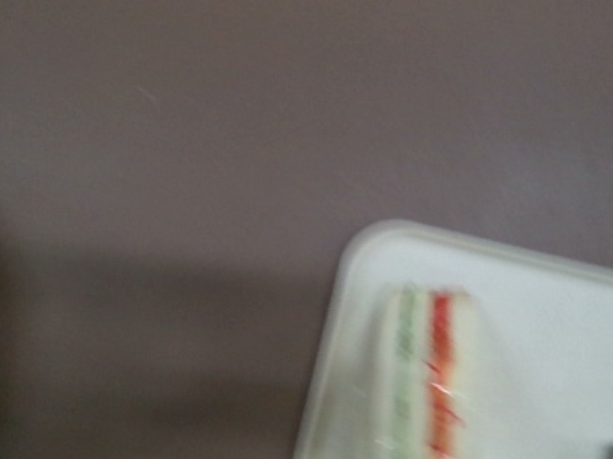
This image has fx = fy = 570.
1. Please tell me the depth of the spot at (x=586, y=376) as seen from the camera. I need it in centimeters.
32.8 cm.
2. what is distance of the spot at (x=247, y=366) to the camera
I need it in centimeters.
35.0 cm.
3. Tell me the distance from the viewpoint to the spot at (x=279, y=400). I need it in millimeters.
348 mm.
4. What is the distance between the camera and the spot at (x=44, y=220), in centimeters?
36.4 cm.
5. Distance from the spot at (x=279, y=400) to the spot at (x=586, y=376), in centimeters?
18.7 cm.
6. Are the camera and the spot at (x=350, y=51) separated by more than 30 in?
No.
